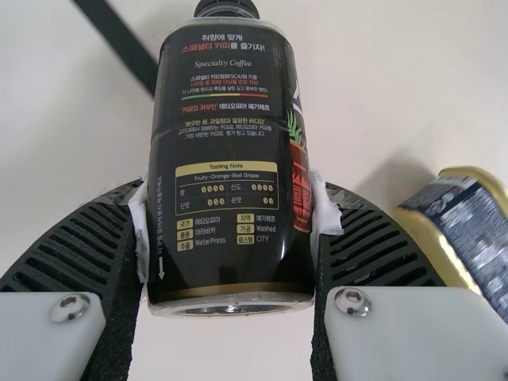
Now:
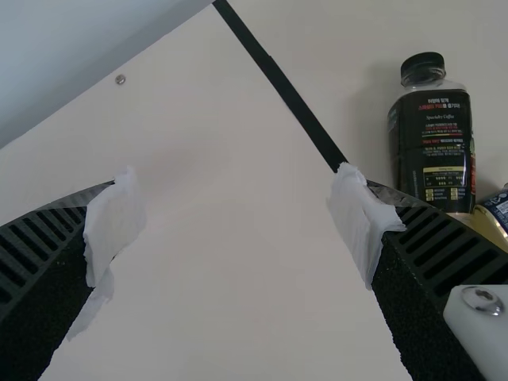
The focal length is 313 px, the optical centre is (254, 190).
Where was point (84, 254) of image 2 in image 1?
on the gripper
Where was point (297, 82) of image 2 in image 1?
[129, 18]
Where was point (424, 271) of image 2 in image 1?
on the gripper
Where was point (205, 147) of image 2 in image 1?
out of view
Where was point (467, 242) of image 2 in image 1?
on the gripper
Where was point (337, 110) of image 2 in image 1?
hidden
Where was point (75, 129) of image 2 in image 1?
out of view
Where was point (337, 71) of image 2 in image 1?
out of view
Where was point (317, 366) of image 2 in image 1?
out of view
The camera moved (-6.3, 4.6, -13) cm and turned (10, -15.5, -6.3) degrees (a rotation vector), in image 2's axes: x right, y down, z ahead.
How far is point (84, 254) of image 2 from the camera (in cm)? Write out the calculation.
Same point in image 1: it moves with the camera, so can't triangulate
Depth by eye ≈ 8.4 cm
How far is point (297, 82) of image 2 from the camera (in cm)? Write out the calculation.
Same point in image 1: (129, 18)
Lens distortion: small
Corrected for the turn = (129, 18) rotated by (-10, 15.5, 6.3) degrees = (239, 84)
Shift in x = 239 − 297 = -58 px
Pixels from centre = 239 − 254 = -15 px
Depth = (focal length × move right − pixels from centre × move ahead) ÷ shift = (313 × (-6.3) − (-15) × (-13)) ÷ (-58) = (-1971.9 − 195) ÷ (-58) = -2166.9 ÷ (-58) = 37.4 cm
